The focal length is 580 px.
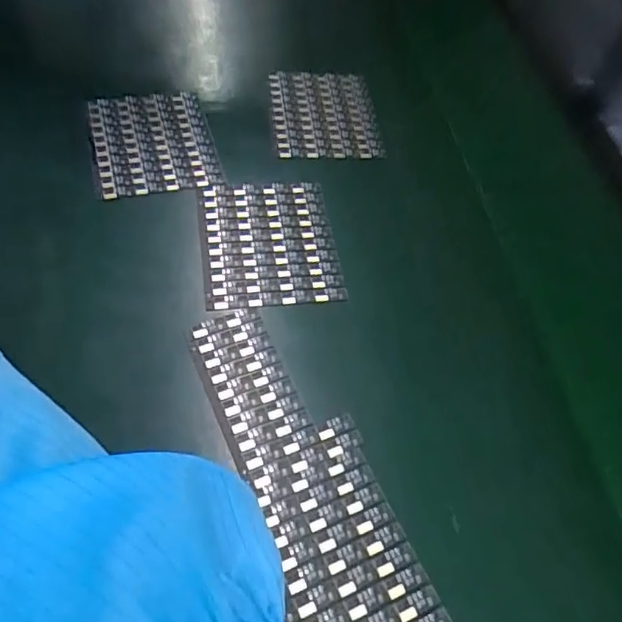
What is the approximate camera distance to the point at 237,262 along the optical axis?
1.185ft

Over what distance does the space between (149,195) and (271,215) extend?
8.3 cm

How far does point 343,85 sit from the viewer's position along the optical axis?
477 mm

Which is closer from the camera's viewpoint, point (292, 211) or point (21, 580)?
point (21, 580)

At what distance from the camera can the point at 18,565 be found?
0.176 metres

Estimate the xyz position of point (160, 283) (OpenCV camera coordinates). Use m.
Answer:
(-0.088, -0.016, 0.343)

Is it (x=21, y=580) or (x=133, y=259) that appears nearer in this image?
(x=21, y=580)

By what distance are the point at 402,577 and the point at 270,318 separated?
0.154 metres

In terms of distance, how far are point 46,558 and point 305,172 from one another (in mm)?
304

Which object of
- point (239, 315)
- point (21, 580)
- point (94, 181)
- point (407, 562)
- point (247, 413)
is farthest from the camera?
point (94, 181)

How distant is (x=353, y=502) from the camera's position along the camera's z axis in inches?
11.19

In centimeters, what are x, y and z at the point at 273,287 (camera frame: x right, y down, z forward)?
(-2.3, -1.4, 35.3)

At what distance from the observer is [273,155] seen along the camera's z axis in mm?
423

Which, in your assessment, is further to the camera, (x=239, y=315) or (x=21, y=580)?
(x=239, y=315)

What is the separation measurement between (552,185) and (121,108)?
0.334 m

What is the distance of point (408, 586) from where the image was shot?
26.6 centimetres

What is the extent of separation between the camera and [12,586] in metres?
0.174

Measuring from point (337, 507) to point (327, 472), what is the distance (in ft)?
0.060

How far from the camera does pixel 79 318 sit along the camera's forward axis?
1.075ft

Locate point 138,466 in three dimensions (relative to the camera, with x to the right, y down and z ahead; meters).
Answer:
(-0.061, 0.055, 0.206)

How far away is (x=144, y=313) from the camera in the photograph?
1.087 ft

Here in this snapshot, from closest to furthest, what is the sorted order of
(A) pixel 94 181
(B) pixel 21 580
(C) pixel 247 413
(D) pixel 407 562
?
1. (B) pixel 21 580
2. (D) pixel 407 562
3. (C) pixel 247 413
4. (A) pixel 94 181

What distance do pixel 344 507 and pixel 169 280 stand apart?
0.533 ft
